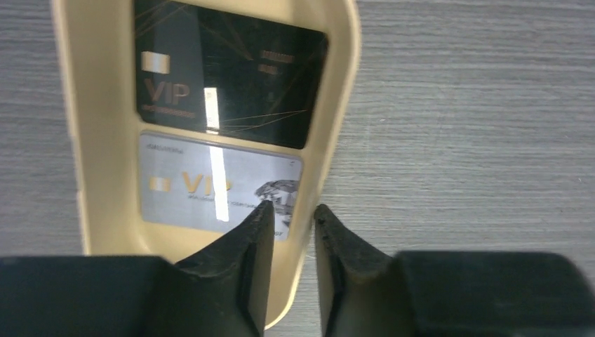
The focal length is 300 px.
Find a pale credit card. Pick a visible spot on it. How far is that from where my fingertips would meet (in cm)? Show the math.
Where the fingertips would meet: at (292, 207), depth ~ 14.9 cm
Pale credit card: at (207, 182), depth ~ 16.9 cm
Ahead = object depth - fingertip depth = 16.9 - 14.9 = 2.0 cm
Right of the fingertips ~ -4.8 cm
Down from the fingertips ~ -1.1 cm
Straight-line distance = sqrt(ahead**2 + right**2 + down**2) = sqrt(2.0**2 + (-4.8)**2 + (-1.1)**2) = 5.3 cm
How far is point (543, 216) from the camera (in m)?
0.19
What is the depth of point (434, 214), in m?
0.19
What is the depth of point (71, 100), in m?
0.12
